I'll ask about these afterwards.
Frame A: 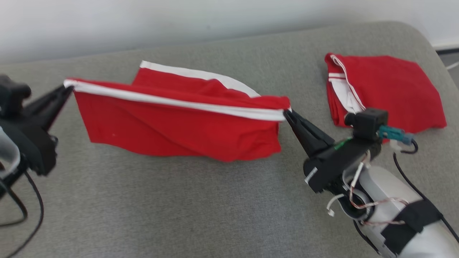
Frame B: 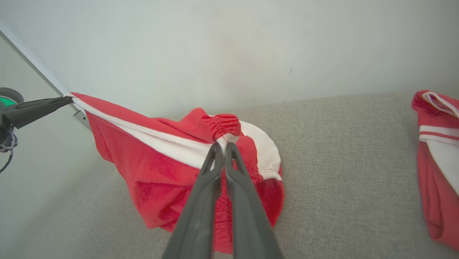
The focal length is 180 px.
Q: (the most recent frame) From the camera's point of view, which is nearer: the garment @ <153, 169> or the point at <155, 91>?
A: It looks like the garment @ <153, 169> is nearer.
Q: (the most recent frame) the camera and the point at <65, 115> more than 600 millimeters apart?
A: Yes.
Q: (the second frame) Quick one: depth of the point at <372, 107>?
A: Maybe 239 millimeters.
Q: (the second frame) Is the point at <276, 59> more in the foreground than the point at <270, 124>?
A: No.
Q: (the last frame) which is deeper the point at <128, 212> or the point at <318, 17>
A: The point at <318, 17> is the farther one.
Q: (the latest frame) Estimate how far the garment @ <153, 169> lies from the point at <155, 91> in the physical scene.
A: The distance is about 572 millimeters.
